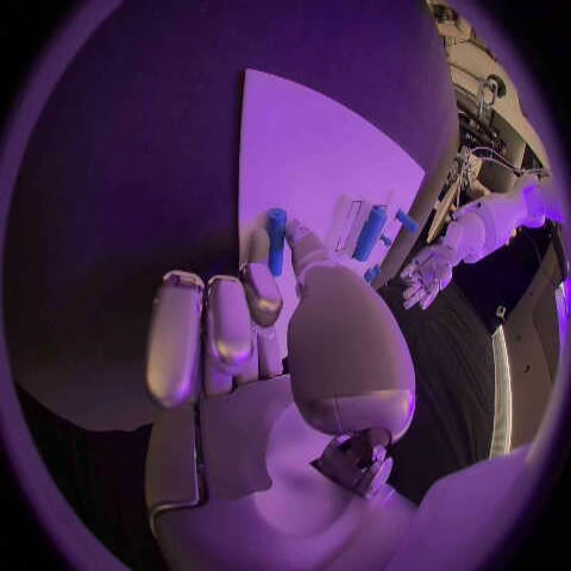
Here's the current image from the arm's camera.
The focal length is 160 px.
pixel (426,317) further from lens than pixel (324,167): yes
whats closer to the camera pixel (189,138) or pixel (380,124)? pixel (189,138)
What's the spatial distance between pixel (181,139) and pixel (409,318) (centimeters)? 143.5 centimetres
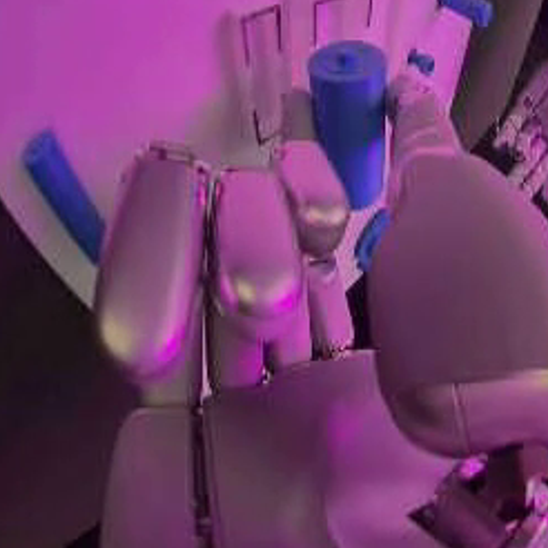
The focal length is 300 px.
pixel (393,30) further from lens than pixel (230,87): yes
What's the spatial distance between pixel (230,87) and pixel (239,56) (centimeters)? 1.3 centimetres
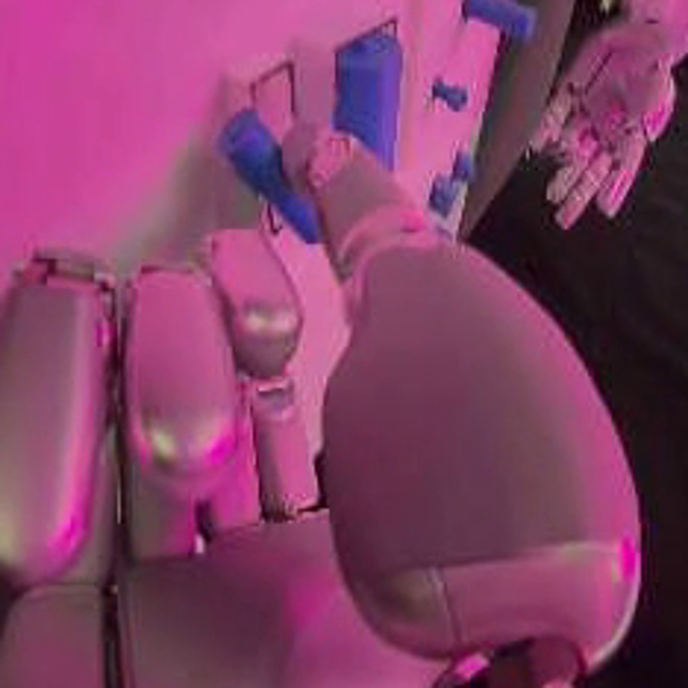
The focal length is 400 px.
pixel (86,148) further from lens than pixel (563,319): no
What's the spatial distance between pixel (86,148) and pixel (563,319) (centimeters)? 100.1 centimetres
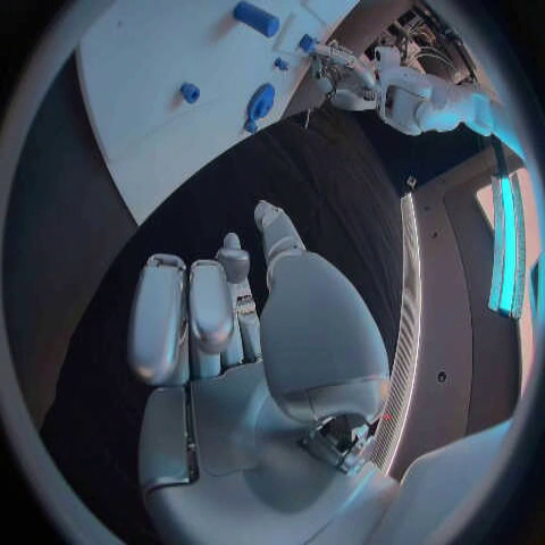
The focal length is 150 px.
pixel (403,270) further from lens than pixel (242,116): yes
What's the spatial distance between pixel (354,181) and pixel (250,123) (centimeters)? 137.0 centimetres
